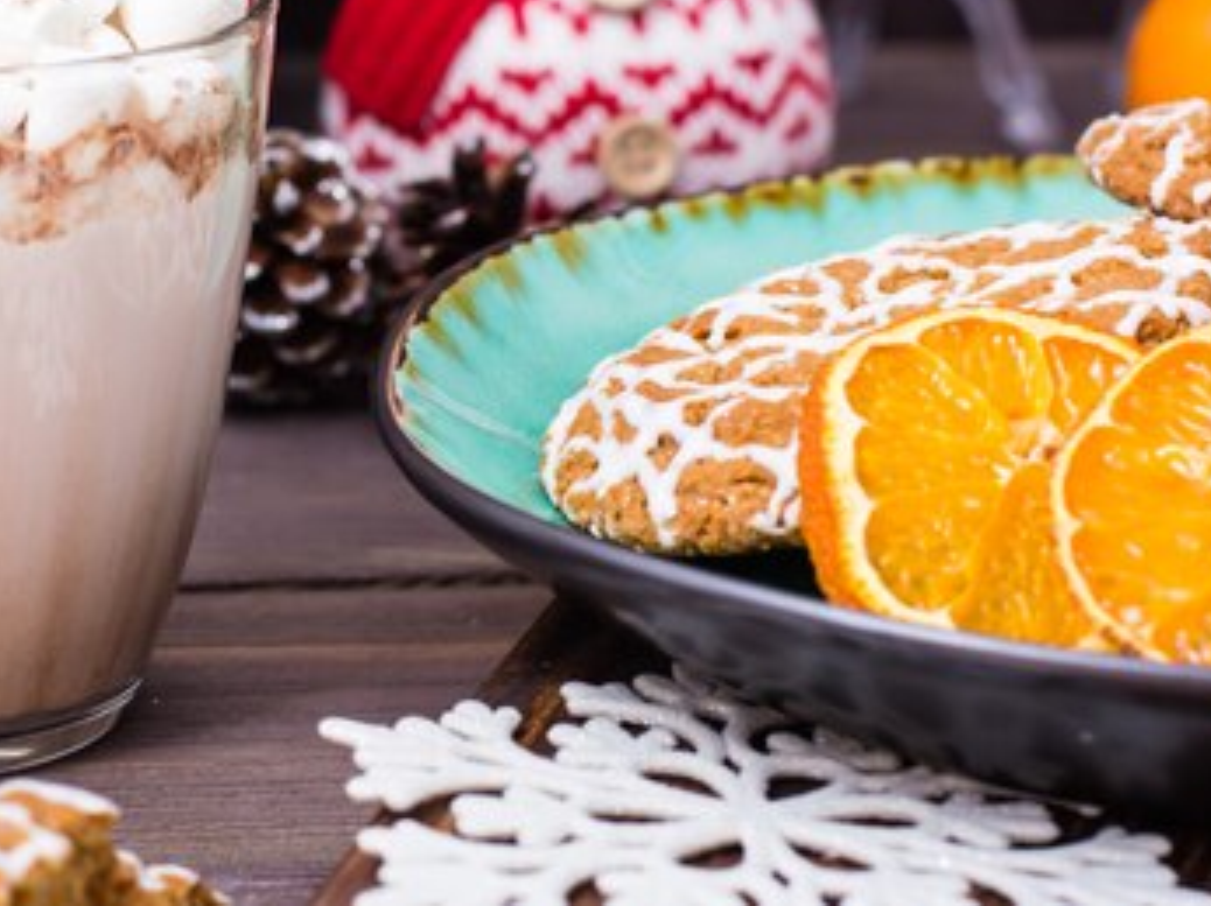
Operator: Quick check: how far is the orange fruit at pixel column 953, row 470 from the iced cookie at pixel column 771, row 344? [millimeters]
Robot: That's roughly 49 mm.
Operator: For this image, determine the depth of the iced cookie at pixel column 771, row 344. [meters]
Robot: Its depth is about 0.589 m.
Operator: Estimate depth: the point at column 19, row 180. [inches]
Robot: 21.5 in from the camera.
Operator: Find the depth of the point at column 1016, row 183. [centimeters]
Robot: Somewhere near 70.0 cm.
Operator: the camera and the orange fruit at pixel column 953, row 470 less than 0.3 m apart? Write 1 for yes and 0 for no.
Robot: 0
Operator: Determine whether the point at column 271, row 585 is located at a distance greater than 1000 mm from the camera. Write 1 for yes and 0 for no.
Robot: 0
